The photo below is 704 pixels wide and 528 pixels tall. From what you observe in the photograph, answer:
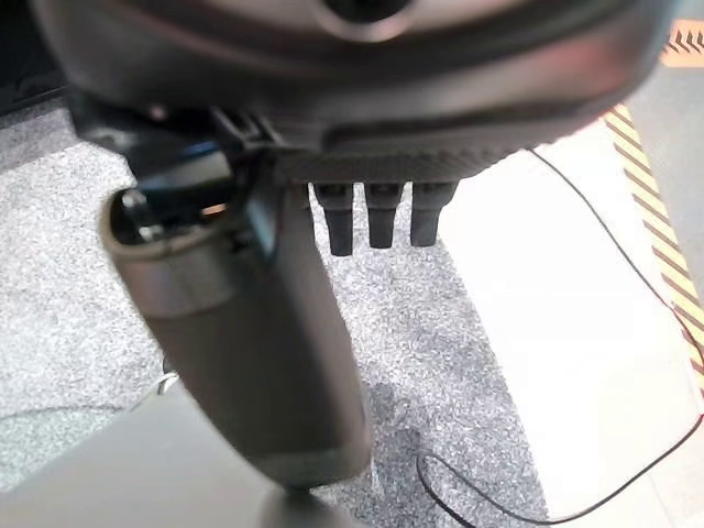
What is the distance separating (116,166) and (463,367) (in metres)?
0.636

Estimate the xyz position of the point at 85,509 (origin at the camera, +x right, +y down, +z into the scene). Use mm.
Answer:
(-104, 94, 130)

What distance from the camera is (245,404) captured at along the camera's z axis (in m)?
0.075

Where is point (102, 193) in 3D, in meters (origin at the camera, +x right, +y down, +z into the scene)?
(-0.376, -0.127, 0.511)

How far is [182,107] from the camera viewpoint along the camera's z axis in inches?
1.98

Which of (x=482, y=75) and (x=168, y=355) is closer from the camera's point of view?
(x=482, y=75)

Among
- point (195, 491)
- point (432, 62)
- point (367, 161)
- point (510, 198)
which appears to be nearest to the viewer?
point (432, 62)

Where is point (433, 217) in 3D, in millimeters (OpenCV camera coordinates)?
(31, -21, 116)

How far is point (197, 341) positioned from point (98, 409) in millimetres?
531

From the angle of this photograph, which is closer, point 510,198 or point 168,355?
point 168,355

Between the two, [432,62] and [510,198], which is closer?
[432,62]

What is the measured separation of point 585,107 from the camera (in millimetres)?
49

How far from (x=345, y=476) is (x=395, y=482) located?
0.428 meters

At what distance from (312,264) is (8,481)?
2.064 ft

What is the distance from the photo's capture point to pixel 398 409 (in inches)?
19.27

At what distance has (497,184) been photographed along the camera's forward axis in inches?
24.39

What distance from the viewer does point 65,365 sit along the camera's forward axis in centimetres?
46.1

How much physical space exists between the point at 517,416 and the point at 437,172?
0.567 meters

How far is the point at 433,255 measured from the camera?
0.562 metres

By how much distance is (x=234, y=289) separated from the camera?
61 millimetres

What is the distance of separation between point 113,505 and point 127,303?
0.434m

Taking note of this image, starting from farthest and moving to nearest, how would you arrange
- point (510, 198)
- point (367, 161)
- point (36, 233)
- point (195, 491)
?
point (510, 198), point (36, 233), point (195, 491), point (367, 161)

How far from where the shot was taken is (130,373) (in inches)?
18.59
